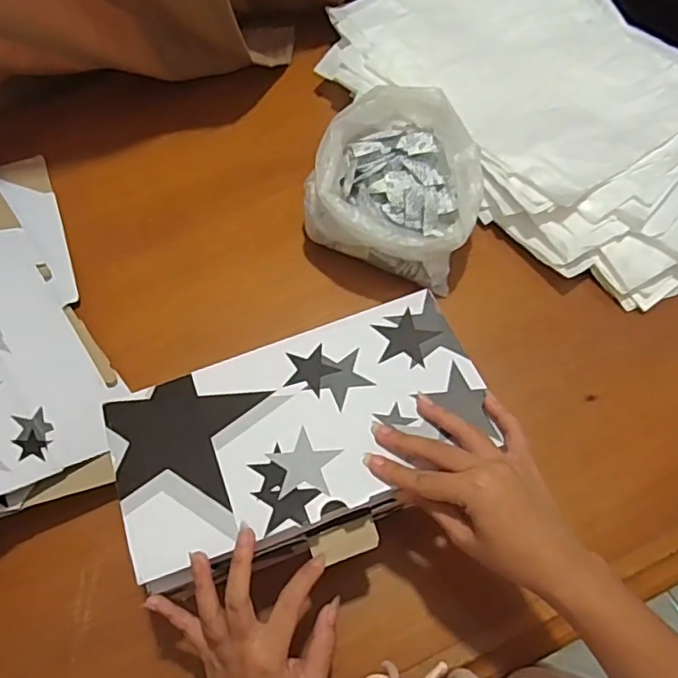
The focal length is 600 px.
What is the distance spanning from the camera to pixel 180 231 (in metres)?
0.659

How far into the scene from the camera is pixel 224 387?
463mm

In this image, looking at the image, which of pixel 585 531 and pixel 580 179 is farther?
pixel 580 179

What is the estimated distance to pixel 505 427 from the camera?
16.90 inches

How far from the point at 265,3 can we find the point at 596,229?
49.4 centimetres

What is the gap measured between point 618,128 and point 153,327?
0.516 metres

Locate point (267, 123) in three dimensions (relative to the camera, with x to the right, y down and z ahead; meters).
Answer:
(-0.088, -0.252, 0.707)

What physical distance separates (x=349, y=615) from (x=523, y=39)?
63.7 centimetres

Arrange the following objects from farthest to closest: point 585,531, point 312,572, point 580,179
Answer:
point 580,179, point 585,531, point 312,572

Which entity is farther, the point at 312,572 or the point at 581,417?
the point at 581,417

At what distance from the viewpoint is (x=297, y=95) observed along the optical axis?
716 mm

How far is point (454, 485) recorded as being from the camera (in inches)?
15.23

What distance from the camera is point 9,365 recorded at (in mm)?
513

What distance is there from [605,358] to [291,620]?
38.2 cm

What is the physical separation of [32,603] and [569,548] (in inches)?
16.65

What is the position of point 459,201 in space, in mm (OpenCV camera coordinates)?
(110, -129, 578)

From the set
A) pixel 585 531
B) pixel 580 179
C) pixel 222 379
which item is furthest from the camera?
pixel 580 179

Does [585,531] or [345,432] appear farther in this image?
[585,531]

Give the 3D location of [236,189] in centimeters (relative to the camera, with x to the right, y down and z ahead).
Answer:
(-12.0, -16.9, 67.9)

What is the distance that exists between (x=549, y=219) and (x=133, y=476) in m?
0.448

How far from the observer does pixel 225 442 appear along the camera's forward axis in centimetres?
44.0

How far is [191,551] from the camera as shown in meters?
0.388

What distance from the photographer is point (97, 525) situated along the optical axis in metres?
0.510
